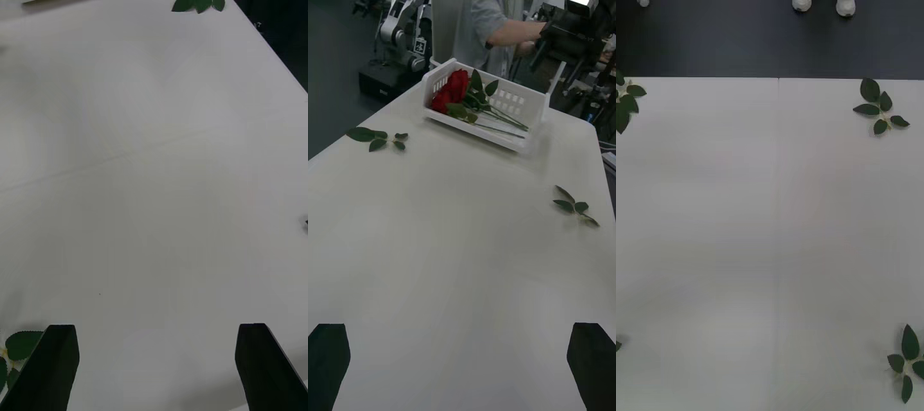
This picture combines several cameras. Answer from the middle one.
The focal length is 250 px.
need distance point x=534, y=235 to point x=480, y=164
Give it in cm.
Looks like 24 centimeters.
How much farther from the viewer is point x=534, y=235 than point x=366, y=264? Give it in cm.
13 centimeters.
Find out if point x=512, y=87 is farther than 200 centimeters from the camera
No.
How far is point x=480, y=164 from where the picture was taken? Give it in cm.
Estimated at 68 centimeters.
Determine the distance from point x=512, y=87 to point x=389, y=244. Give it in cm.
It's about 71 centimeters.
